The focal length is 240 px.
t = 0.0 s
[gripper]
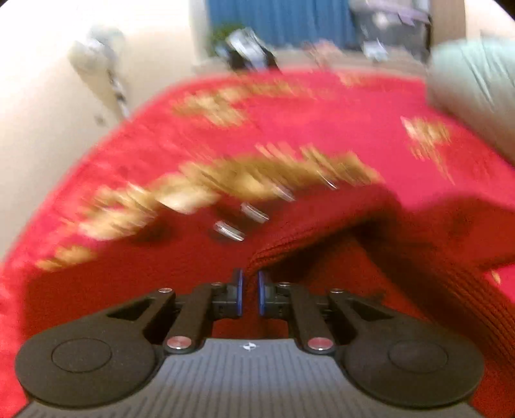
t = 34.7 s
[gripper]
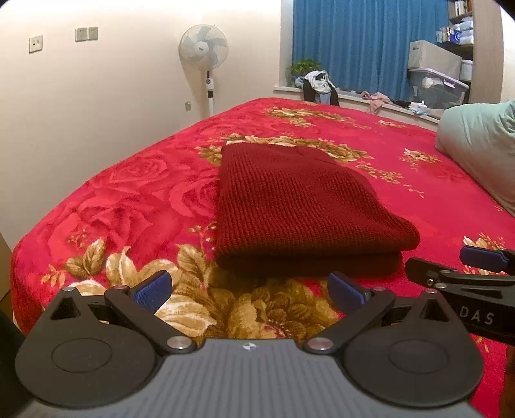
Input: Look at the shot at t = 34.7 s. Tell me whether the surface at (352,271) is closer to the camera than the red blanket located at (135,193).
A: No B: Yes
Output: B: Yes
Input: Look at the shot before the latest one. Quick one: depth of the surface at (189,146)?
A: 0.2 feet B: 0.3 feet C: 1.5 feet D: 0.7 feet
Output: C: 1.5 feet
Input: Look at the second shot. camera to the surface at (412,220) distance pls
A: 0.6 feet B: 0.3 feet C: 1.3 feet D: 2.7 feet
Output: C: 1.3 feet
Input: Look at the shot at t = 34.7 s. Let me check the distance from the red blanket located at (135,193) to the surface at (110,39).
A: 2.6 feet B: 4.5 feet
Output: B: 4.5 feet
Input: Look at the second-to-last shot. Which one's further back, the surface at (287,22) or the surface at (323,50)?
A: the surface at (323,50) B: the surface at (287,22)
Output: B: the surface at (287,22)
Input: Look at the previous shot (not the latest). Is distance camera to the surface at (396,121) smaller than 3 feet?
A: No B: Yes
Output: B: Yes
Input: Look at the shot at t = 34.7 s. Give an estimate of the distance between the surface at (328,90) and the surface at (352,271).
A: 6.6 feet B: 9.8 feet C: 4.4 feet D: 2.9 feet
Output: A: 6.6 feet
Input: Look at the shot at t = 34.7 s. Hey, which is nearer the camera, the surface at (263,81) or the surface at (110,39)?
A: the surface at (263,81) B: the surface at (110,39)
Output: B: the surface at (110,39)
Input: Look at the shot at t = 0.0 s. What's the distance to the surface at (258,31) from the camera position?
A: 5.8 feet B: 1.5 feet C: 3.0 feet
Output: A: 5.8 feet
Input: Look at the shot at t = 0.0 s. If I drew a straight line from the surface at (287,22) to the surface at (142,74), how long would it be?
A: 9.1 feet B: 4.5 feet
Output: B: 4.5 feet
